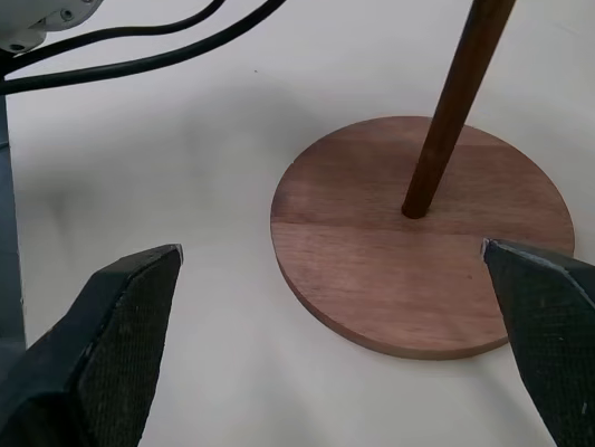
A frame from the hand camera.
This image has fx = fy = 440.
Input: Guess how far the surface at (588,281) is from the lens. (in mm) Roughly is fine. Answer in JSON.
Output: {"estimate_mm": 73}
Input: Camera distance of the surface at (521,272), in mm? Roughly is fine. Answer in JSON.
Output: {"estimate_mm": 88}
Input: which of the surface at (380,436) and the surface at (540,332) does the camera see from farther away
Answer in JSON.
Output: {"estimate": "surface at (380,436)"}
Input: how far is it the surface at (540,332) to the surface at (468,417)
(in mm) Roughly is fine. Answer in JSON.
Output: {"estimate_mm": 109}
Input: Would you say the surface at (468,417) or the surface at (534,151) is farther from the camera? Answer in JSON.
Output: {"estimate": "surface at (534,151)"}
Input: Along the viewing direction, how far away is the surface at (335,277), in mm? Roughly is fine. Answer in JSON.
Output: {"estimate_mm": 203}
Input: Please give distance of the surface at (588,281) from the surface at (335,277). (in mm) Roughly is fine. Answer in JSON.
Output: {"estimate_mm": 134}
